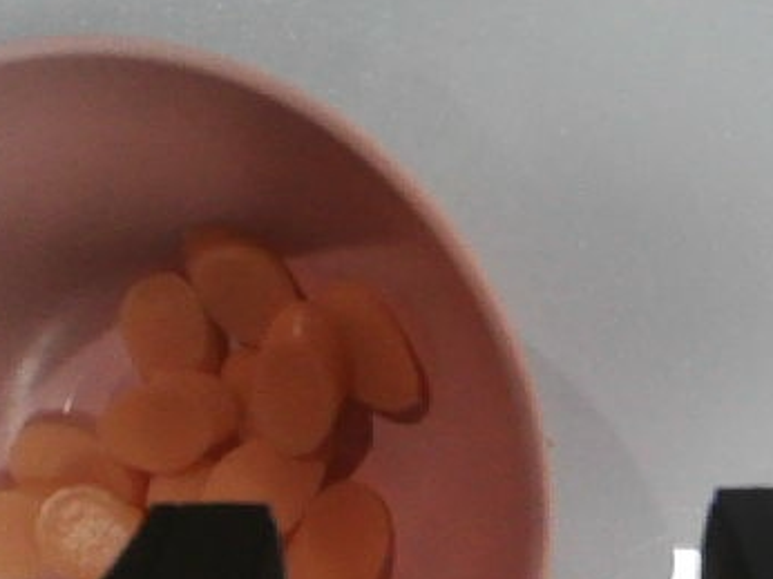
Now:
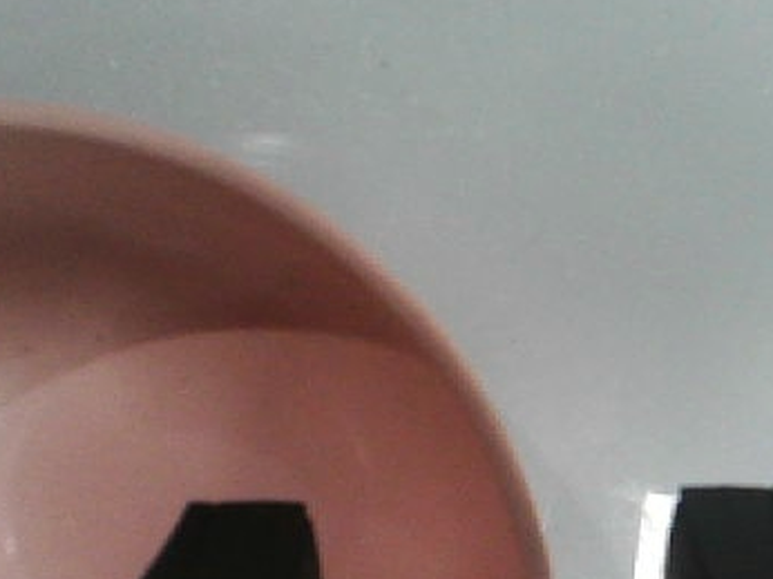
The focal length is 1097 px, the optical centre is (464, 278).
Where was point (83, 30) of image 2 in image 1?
out of view
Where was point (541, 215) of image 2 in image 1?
[423, 48]
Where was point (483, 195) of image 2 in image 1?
[371, 39]
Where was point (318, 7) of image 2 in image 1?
out of view
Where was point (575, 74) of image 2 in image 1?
out of view
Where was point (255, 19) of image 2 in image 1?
out of view
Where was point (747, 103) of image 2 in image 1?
out of view
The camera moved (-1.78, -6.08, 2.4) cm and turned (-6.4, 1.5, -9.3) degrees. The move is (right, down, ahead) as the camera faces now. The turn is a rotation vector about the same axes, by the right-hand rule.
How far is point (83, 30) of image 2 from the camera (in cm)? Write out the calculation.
Match in image 1: out of view, so can't triangulate
Estimated depth ≈ 19.1 cm
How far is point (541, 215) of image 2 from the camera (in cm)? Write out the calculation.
Match in image 1: (423, 48)
Lens distortion: small
With the camera's turn undone = (423, 48) rotated by (6.4, -1.5, 9.3) degrees = (442, -89)
Disparity in y = -89 - 215 = -304 px
Pixels from centre = -89 - 278 = -367 px
Depth = (focal length · move down - pixels from centre · move ahead) / disparity = (1097 · (-6.08) - (-367) · 2.4) / (-304) = (-6669.76 - (-880.8)) / (-304) = -5788.96 / (-304) = 19.0 cm
